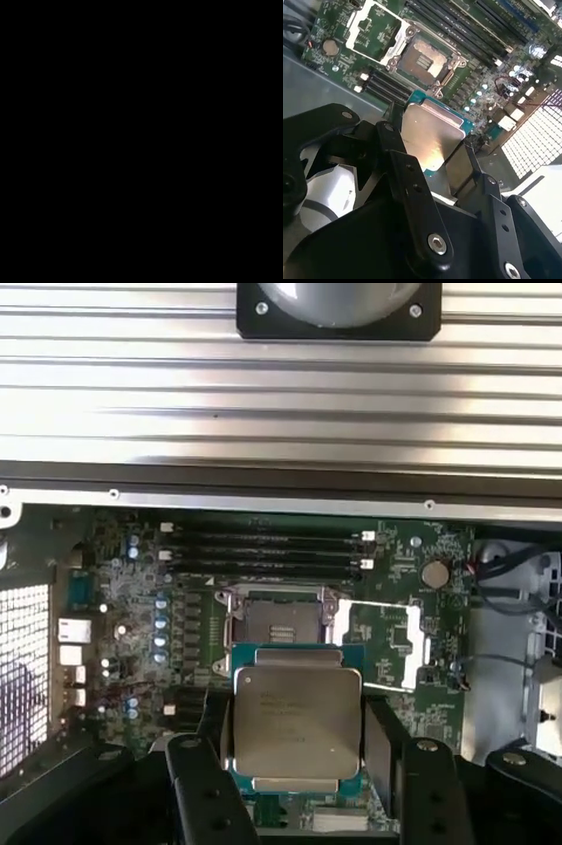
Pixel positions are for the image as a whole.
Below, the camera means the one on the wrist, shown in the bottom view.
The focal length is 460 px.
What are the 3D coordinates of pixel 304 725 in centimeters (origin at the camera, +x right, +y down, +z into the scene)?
(0.8, 5.5, 15.7)

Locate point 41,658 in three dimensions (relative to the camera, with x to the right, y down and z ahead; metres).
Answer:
(-0.162, 0.064, 0.304)

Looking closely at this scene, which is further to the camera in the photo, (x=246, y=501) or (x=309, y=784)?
(x=246, y=501)

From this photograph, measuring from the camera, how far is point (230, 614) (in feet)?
1.149

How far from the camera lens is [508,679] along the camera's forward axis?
378 mm

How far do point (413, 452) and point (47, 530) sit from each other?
7.81 inches

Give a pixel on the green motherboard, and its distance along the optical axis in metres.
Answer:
(137, 621), 0.352 metres

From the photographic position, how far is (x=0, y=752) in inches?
9.90

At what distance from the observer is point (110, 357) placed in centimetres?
19.9

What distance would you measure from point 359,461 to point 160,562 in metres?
0.197

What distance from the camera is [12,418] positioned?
0.199 m

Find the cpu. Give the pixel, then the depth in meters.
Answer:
(297, 725), 0.157 meters

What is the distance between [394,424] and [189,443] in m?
0.089

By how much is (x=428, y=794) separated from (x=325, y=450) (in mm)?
147

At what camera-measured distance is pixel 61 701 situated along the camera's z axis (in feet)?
1.084

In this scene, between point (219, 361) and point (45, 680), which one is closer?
point (219, 361)

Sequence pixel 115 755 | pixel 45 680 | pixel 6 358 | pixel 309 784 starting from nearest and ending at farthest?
pixel 115 755 → pixel 309 784 → pixel 6 358 → pixel 45 680

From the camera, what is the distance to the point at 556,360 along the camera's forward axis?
0.202 metres

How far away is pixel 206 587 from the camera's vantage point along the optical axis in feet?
1.157
